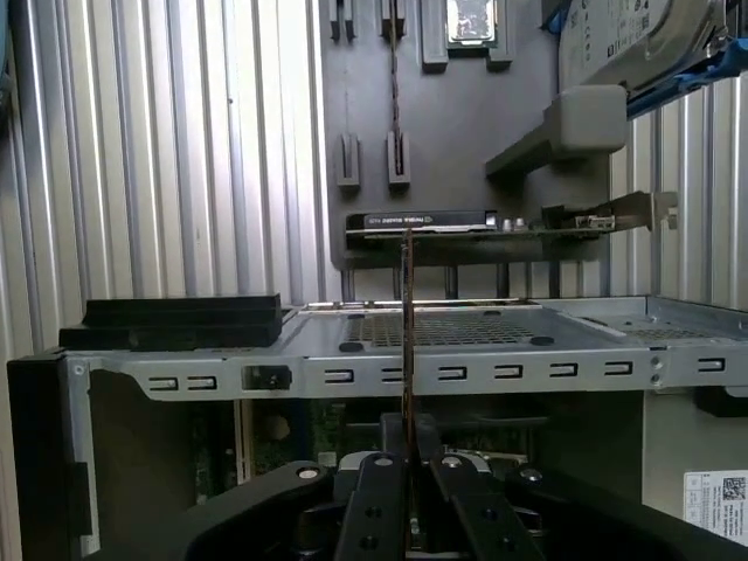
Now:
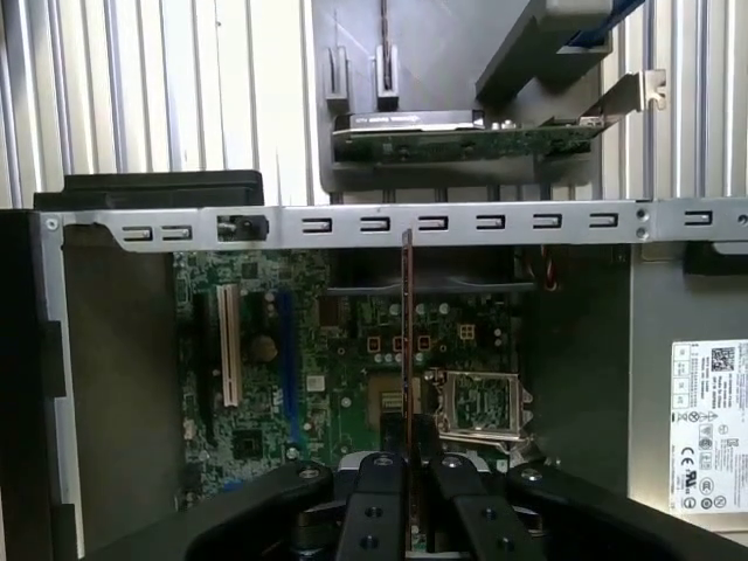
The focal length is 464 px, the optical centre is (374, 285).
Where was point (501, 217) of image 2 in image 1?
[519, 367]
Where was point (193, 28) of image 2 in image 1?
[205, 109]
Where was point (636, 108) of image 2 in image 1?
[647, 225]
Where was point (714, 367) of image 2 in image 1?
[726, 496]
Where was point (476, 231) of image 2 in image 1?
[494, 381]
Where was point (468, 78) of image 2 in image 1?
[477, 159]
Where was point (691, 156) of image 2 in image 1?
[698, 232]
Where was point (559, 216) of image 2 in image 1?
[575, 365]
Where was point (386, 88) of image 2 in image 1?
[397, 174]
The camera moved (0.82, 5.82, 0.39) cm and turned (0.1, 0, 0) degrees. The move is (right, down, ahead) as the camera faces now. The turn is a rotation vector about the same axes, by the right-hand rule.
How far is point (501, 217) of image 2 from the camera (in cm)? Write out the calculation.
In image 1: (519, 367)
Lens distortion: small
With the camera's turn undone = (519, 367) rotated by (-0.1, 0, 0) degrees = (519, 368)
Shift in y = 368 − 217 = 151 px
Pixels from centre = 368 − 285 = 83 px
Depth = (focal length × move down − pixels from centre × move ahead) ÷ shift = (464 × 5.82 − 83 × 0.39) ÷ 151 = (2700.48 − 32.37) ÷ 151 = 2668.11 ÷ 151 = 17.7 cm
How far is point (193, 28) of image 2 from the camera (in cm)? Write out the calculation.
In image 1: (205, 109)
Lens distortion: small
With the camera's turn undone = (205, 109) rotated by (-0.1, 0, 0) degrees = (205, 110)
Shift in y = 110 − 28 = 82 px
Pixels from centre = 110 − 285 = -175 px
Depth = (focal length × move down − pixels from centre × move ahead) ÷ shift = (464 × 5.82 − (-175) × 0.39) ÷ 82 = (2700.48 − (-68.25)) ÷ 82 = 2768.73 ÷ 82 = 33.8 cm
